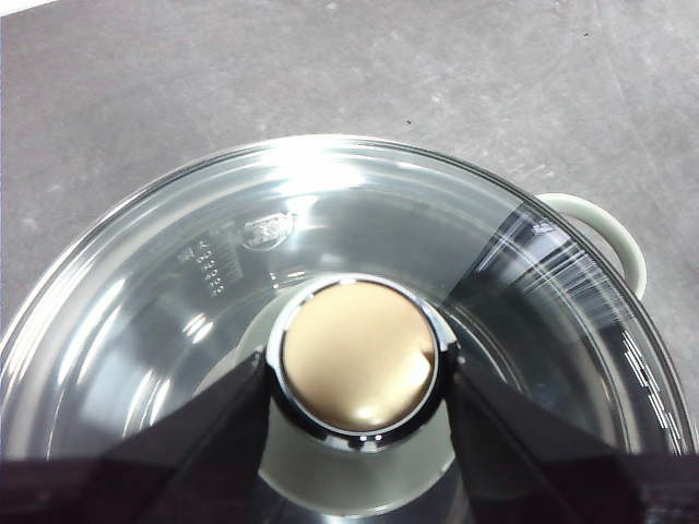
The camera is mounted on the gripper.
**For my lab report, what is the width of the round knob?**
1.4 inches

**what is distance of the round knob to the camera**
4.6 inches

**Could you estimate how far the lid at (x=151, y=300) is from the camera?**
7.9 inches

